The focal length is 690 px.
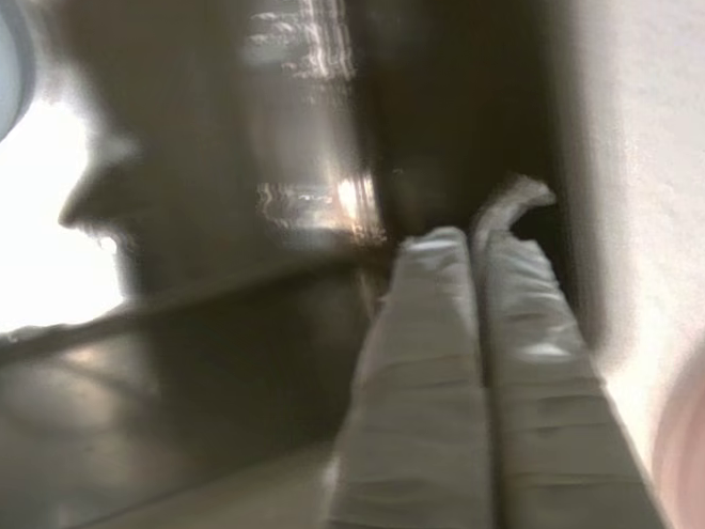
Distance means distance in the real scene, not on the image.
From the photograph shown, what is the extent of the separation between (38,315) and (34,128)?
0.332 ft

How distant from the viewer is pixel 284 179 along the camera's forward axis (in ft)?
1.371

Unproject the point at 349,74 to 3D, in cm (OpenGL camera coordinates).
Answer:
(-0.1, 11.3, -41.7)

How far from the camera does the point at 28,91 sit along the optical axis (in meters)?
0.381

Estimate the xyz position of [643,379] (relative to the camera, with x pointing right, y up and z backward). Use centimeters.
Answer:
(11.5, -4.6, -26.2)

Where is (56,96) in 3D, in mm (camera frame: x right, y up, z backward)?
(-158, 89, -385)

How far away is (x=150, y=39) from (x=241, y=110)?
6.1 centimetres

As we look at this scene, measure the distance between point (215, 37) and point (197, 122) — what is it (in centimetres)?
4.8

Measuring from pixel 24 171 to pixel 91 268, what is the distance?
6.1 centimetres

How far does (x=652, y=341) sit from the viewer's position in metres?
0.262

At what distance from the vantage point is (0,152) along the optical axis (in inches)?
14.95

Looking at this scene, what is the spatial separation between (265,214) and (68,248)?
4.32 inches

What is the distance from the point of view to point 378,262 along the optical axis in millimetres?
434

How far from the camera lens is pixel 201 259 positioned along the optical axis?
1.350ft

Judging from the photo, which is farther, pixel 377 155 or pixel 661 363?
pixel 377 155

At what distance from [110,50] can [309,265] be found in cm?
16.1

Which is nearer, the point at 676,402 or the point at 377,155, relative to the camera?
the point at 676,402

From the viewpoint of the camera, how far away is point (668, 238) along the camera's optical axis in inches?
10.46

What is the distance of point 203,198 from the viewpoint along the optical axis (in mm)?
409

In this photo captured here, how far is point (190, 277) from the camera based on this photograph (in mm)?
411
